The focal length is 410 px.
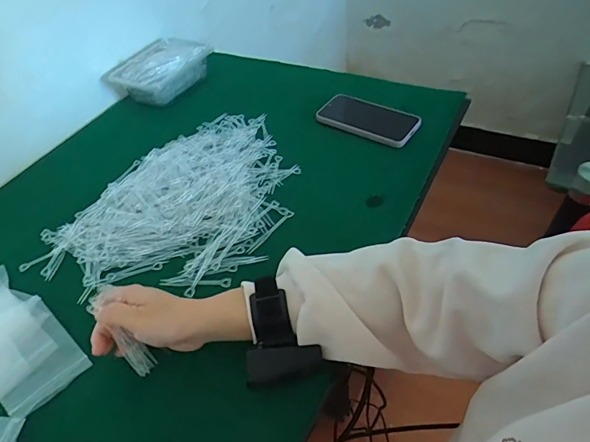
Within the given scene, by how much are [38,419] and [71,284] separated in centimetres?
15.7

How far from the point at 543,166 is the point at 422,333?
4.674 ft

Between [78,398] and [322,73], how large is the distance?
2.180 ft

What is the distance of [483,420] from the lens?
0.35 m

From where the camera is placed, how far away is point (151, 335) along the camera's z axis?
0.38m

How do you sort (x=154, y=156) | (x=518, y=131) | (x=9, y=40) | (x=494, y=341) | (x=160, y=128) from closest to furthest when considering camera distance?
(x=494, y=341) < (x=154, y=156) < (x=9, y=40) < (x=160, y=128) < (x=518, y=131)

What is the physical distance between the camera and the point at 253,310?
1.288ft

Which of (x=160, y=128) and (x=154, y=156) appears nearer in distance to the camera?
(x=154, y=156)

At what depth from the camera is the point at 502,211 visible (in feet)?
5.29

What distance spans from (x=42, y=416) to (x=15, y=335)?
3.85 inches

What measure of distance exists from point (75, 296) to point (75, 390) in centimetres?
11.5

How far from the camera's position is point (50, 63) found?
744 millimetres

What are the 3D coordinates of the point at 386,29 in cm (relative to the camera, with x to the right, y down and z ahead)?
(34.0, -71.3, 154.4)

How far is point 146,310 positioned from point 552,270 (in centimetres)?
34.1

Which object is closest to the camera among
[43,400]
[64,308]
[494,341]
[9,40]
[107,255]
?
[494,341]

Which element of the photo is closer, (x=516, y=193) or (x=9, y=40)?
(x=9, y=40)

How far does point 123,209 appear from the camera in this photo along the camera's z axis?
0.57 metres

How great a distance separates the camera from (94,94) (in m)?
0.78

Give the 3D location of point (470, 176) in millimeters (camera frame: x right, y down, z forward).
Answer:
(693, -177, 1638)

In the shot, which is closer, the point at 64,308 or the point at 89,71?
the point at 64,308

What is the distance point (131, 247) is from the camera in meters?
0.54

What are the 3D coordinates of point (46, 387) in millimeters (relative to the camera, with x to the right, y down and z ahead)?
(-252, 169, 422)

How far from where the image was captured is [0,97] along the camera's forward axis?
74.9 centimetres
